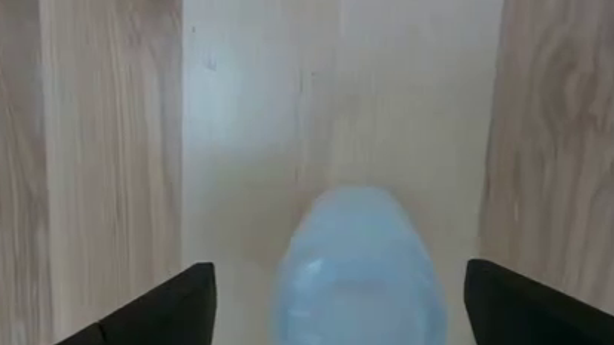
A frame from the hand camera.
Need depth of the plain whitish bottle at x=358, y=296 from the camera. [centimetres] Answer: 9.0 cm.
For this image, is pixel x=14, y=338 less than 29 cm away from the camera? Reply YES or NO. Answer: YES.
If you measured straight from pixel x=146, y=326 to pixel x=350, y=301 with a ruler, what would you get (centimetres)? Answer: 3.8 cm.
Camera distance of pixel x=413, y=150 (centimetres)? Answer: 13.7 cm.
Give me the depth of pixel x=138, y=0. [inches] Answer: 5.5 in.
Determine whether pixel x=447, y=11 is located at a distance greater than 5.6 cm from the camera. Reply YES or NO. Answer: YES.
